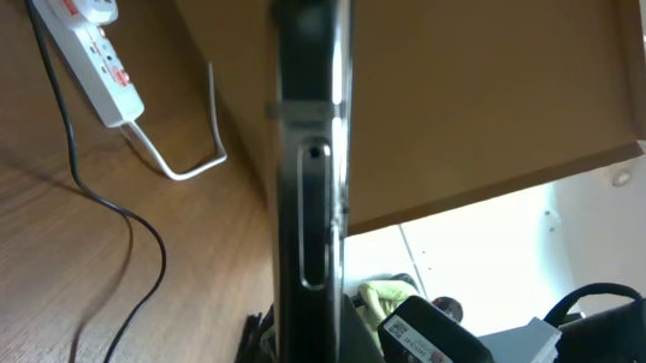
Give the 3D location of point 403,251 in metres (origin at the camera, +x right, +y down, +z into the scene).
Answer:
(0.559, 0.487, 2.721)

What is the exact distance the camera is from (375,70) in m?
0.770

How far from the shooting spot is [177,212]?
0.511 m

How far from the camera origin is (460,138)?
0.822 meters

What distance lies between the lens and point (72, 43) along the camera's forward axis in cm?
39.8

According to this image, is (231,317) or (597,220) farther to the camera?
(597,220)

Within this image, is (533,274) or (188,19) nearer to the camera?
(188,19)

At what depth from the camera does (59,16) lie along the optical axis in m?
0.381

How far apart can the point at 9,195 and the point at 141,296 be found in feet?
0.515

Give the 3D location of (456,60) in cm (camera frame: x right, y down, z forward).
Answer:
(25.9, -23.5, 75.4)

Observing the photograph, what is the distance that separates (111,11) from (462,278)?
9.623ft

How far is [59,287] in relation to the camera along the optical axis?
0.309 metres

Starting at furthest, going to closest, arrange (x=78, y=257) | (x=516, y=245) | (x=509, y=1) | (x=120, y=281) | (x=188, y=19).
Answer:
(x=516, y=245)
(x=188, y=19)
(x=509, y=1)
(x=120, y=281)
(x=78, y=257)

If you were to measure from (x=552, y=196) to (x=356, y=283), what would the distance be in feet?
5.172

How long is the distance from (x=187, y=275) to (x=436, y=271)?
8.572 feet

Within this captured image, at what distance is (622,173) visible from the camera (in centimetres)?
286.3

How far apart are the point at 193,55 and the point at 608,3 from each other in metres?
0.774

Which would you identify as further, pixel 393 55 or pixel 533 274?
pixel 533 274

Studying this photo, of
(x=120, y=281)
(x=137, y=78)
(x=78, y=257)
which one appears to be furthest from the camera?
(x=137, y=78)

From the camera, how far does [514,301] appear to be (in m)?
3.039

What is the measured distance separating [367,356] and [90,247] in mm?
364

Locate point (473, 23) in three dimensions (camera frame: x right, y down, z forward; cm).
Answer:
(28.2, -29.7, 72.4)

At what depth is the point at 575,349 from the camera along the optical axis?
0.657 feet
